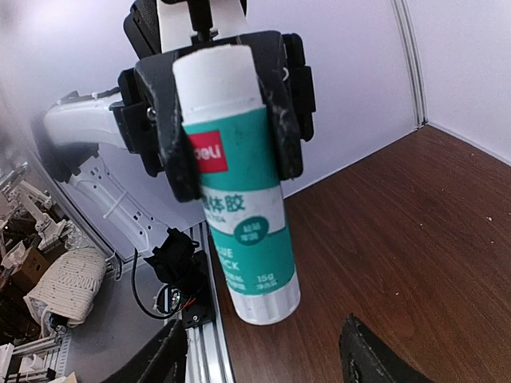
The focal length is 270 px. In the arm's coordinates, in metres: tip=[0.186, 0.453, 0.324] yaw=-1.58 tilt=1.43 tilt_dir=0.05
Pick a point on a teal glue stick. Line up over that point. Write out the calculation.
Teal glue stick: at (226, 127)
Going straight down, the gripper lands at: (263, 334)
Error right in the image ~ 0.020 m, after correcting for the viewing angle (in raw pixels, the point is left of the landing spot)
Error up in the image ~ 0.009 m
Image right, in the arm's axes = (cos(yaw), sin(yaw)) = (cos(-1.58), sin(-1.58)) = (-0.009, -1.000)
Image up, in the arm's axes = (-sin(yaw), cos(yaw)) = (1.000, -0.009)
Move = error right * image right + error up * image up = 0.020 * (-0.009, -1.000) + 0.009 * (1.000, -0.009) = (0.009, -0.020) m
Goal = tip + move = (0.186, 0.453) + (0.009, -0.020) = (0.195, 0.433) m
Length of the move = sqrt(0.009**2 + (-0.020)**2) = 0.022 m
Lined up before the move (within 0.02 m)? 0.022 >= 0.02, so no
